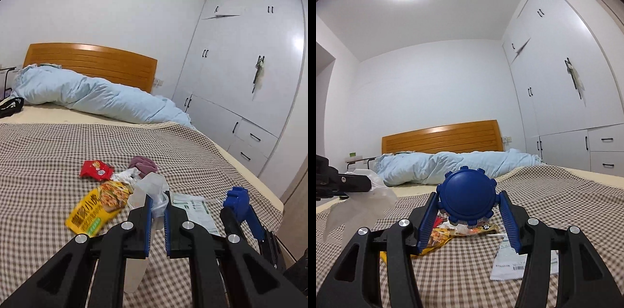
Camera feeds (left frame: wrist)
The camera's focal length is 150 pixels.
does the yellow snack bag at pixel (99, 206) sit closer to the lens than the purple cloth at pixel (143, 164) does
Yes.
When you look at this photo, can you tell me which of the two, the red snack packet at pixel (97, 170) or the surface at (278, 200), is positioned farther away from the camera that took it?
The surface at (278, 200).
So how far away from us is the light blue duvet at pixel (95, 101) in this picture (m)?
0.791m.
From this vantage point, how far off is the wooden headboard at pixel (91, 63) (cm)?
143.7cm.
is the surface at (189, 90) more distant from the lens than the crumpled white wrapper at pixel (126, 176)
Yes.
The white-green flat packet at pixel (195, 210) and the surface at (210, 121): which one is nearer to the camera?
The white-green flat packet at pixel (195, 210).
